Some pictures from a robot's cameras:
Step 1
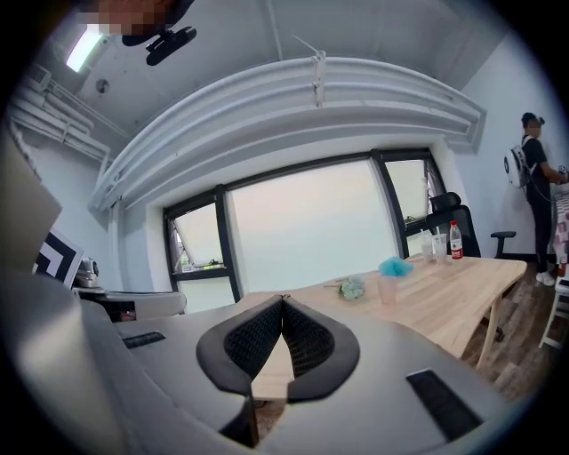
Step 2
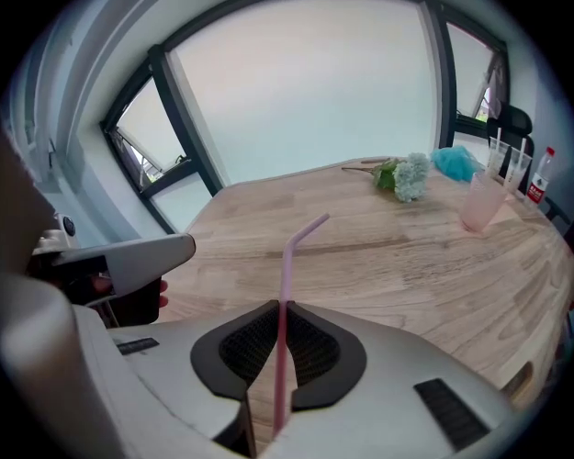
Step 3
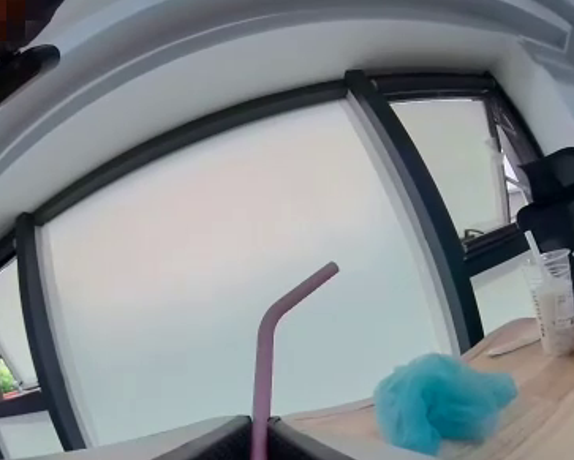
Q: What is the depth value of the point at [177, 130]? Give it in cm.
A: 92.8cm.
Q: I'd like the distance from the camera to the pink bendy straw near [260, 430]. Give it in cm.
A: 8.1cm.
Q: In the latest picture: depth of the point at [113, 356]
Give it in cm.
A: 69.2cm.
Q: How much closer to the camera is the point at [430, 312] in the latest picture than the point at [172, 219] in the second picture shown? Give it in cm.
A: 42.4cm.
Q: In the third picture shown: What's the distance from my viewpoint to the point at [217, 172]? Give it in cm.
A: 93.6cm.
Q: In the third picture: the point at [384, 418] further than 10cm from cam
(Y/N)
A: Y.
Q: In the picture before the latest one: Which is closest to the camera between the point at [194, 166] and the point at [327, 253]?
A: The point at [327, 253].
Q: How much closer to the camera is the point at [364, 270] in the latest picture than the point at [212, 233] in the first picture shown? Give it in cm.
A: 62.2cm.
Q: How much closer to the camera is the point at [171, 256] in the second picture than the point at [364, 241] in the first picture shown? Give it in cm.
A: 106.2cm.
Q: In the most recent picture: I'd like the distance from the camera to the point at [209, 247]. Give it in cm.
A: 83.9cm.
